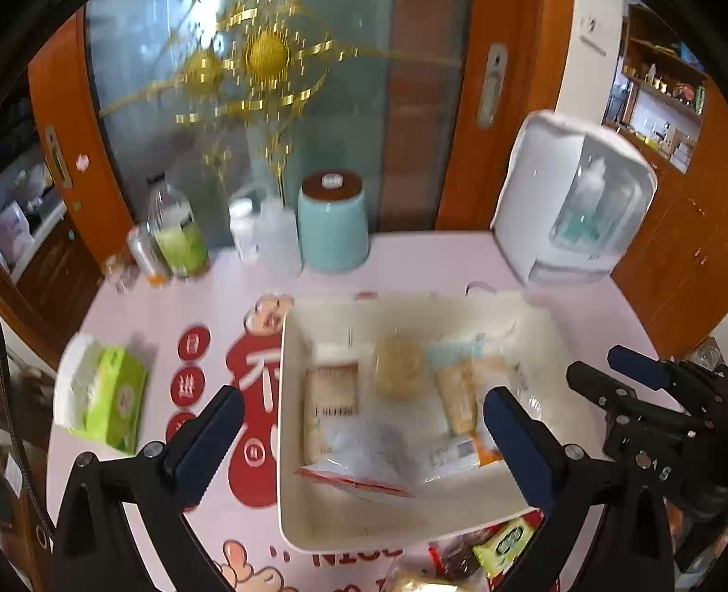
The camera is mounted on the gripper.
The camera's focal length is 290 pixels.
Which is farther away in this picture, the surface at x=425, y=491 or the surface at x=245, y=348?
the surface at x=245, y=348
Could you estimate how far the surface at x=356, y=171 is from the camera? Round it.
19 inches
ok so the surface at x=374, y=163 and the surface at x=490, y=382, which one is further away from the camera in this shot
the surface at x=374, y=163
